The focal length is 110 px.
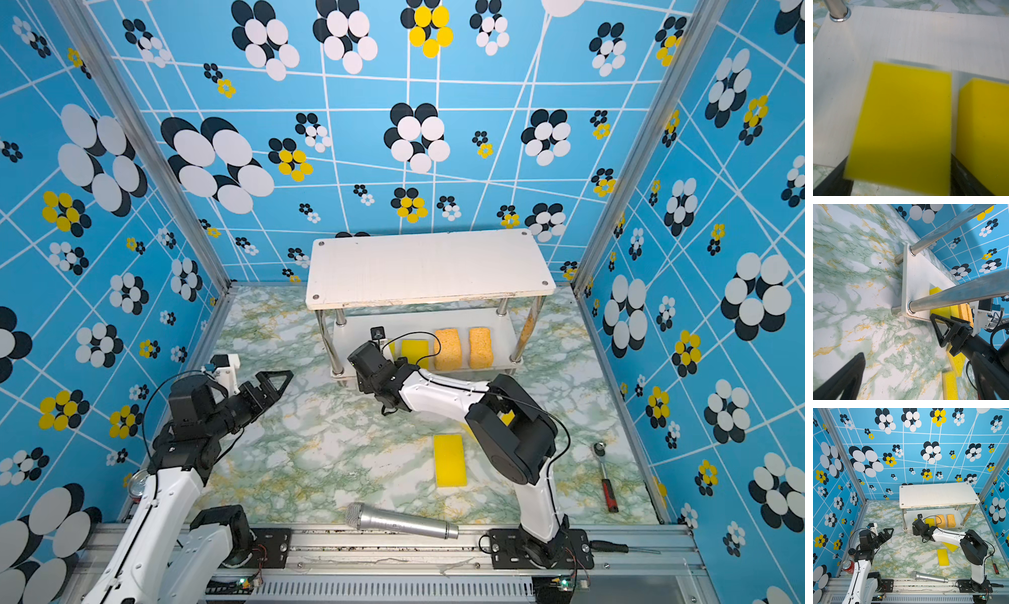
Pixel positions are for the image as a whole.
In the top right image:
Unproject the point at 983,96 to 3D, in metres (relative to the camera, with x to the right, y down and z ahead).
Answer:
(0.060, -0.001, 0.099)

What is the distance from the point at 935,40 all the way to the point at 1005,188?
14.3 centimetres

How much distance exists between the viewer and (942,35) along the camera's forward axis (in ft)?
0.487

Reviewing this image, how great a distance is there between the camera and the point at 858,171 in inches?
2.72

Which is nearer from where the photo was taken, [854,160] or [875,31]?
[854,160]

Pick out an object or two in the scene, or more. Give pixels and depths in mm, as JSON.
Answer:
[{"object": "small yellow sponge", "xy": [900, 122], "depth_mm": 80}]

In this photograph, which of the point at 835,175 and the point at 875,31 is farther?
the point at 875,31

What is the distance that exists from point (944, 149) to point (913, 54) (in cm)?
10.4

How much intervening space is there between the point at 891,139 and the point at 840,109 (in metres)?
0.070

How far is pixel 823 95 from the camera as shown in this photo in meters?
0.111

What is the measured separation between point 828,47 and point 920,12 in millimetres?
136

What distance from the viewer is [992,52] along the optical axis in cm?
14.6

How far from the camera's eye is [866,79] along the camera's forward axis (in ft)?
0.397

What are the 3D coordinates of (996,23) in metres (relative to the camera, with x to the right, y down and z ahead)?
(0.116, -0.098, 0.162)

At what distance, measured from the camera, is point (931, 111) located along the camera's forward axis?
0.277ft

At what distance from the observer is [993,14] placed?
0.264 metres

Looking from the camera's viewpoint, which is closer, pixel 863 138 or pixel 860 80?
pixel 863 138

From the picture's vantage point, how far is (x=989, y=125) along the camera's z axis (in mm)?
91
